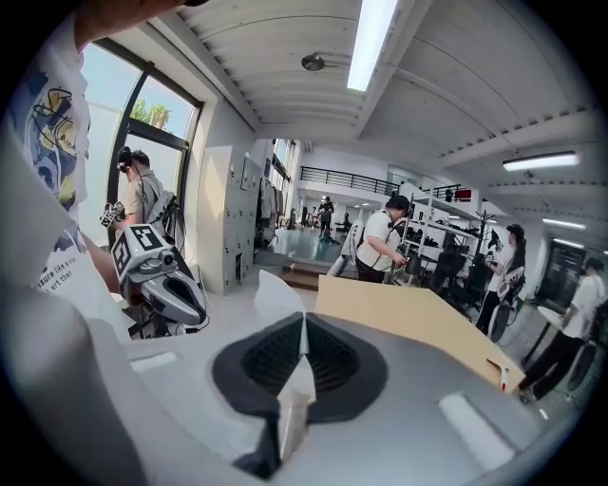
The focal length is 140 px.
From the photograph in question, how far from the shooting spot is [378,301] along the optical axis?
0.78m

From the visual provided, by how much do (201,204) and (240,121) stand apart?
1.57 m

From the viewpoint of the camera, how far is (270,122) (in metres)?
2.28

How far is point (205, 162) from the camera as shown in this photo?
1.39m

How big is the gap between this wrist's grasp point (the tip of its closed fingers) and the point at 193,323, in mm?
176

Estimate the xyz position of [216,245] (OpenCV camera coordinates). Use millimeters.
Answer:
(-1075, 52, 1563)

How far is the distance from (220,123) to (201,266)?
1943mm

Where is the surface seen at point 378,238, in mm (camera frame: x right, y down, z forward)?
(663, -21, 1221)

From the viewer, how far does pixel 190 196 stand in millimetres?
1473

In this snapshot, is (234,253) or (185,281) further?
(234,253)

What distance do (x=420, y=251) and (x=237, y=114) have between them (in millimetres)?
3682

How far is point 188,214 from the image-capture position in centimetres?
151.9

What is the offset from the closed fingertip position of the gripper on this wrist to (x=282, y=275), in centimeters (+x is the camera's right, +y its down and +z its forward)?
(-38.4, 54.1, 228.6)

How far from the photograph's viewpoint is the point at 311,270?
2.59 metres

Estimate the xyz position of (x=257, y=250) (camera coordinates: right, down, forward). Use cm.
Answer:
(-98.8, 18.9, 288.8)

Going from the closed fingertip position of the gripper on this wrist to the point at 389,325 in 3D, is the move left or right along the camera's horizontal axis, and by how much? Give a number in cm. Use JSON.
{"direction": "right", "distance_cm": 40.6}

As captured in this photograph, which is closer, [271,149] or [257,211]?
[257,211]

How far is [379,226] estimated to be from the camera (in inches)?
48.80

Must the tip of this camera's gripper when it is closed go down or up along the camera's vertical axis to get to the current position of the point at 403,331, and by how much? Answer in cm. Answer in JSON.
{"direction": "down", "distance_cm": 36.7}

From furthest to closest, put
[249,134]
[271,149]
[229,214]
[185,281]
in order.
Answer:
[271,149] → [249,134] → [229,214] → [185,281]

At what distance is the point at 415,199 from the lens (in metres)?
2.33

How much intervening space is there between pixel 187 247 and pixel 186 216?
0.41 meters

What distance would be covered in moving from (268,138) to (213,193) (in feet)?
5.88

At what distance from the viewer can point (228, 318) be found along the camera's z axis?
52.59 inches

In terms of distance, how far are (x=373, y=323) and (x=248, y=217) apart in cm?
204.8

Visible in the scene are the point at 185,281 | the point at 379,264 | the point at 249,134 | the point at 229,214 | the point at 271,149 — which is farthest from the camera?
the point at 271,149
